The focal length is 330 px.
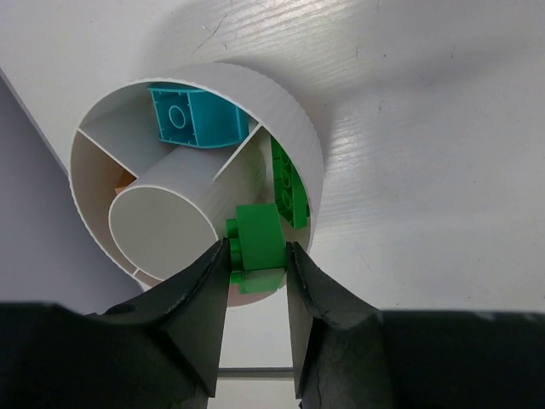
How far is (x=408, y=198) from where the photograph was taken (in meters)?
0.253

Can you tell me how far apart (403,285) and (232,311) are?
0.603 feet

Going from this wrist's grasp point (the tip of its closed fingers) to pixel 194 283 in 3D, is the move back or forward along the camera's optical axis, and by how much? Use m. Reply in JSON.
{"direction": "back", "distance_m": 0.056}

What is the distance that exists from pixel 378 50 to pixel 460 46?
0.047m

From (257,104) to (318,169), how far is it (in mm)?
59

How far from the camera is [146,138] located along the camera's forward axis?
0.204 meters

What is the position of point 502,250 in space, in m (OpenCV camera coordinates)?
(0.180, 0.034, 0.256)

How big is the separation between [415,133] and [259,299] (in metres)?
0.154

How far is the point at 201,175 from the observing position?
0.171 metres

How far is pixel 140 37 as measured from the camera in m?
0.240

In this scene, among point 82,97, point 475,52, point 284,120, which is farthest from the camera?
point 82,97

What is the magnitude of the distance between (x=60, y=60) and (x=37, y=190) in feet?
0.443

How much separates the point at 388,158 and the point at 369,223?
58 millimetres

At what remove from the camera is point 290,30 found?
0.215m

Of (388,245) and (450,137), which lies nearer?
(450,137)

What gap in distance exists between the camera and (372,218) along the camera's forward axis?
0.885 ft

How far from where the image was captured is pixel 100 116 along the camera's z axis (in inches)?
7.23

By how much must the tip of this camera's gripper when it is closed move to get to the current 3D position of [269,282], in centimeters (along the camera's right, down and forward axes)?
(0.5, 1.6, 0.1)

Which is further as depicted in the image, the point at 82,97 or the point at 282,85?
the point at 82,97

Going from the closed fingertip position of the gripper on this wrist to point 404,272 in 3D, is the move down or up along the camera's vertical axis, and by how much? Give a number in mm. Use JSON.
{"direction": "down", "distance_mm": 39}

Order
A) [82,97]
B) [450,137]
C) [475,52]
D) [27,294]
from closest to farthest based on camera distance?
[475,52] < [450,137] < [82,97] < [27,294]

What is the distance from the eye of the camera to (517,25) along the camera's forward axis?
186 millimetres

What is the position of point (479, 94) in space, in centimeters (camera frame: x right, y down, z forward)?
(13.1, -7.1, 20.7)

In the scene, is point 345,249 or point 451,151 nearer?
point 451,151

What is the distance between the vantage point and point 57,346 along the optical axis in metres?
0.034

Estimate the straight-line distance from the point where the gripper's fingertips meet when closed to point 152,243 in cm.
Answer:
7.3

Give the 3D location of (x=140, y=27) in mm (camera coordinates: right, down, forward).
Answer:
(-94, -128, 237)
